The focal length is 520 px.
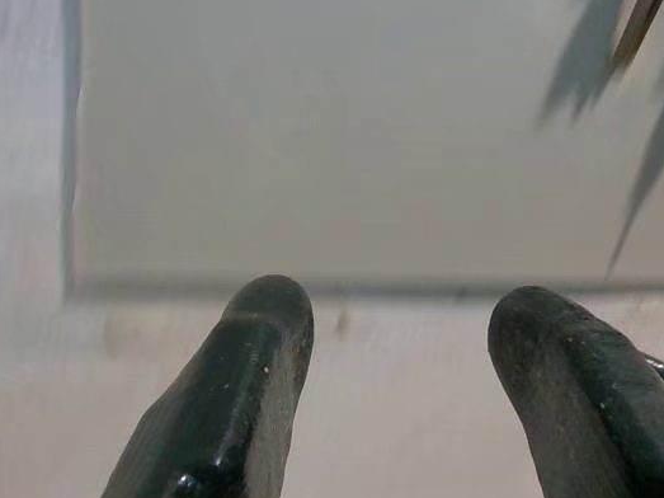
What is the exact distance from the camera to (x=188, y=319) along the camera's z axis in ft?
0.536

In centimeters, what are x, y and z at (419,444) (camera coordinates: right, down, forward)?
(3.8, 8.5, 22.1)

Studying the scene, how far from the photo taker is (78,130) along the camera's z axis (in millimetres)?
132

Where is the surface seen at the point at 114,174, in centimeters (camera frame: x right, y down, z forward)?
(-5.6, -1.9, 13.9)

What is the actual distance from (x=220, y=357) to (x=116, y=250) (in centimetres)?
9.1

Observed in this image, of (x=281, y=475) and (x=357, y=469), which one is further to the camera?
(x=357, y=469)

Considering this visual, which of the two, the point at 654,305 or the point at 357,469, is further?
the point at 654,305

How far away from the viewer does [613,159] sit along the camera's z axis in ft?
0.679

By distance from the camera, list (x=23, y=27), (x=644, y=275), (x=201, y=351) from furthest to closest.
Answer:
(x=644, y=275) → (x=23, y=27) → (x=201, y=351)

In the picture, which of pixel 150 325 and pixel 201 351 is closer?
pixel 201 351

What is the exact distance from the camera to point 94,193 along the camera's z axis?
0.456 feet

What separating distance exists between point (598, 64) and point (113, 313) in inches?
7.41

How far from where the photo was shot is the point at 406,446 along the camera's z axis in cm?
21.9

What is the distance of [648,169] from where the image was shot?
0.216 m

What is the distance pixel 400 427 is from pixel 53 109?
167 mm

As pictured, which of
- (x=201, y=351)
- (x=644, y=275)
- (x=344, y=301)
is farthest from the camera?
(x=644, y=275)

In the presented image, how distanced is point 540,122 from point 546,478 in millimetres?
145

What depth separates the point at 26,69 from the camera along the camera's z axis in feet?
0.408

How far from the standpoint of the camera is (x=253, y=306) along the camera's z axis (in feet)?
0.278

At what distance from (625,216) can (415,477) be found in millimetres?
150

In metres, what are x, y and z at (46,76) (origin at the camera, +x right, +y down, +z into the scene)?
(-0.067, -0.040, 0.126)

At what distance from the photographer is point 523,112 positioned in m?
0.184

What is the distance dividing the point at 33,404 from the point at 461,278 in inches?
6.07
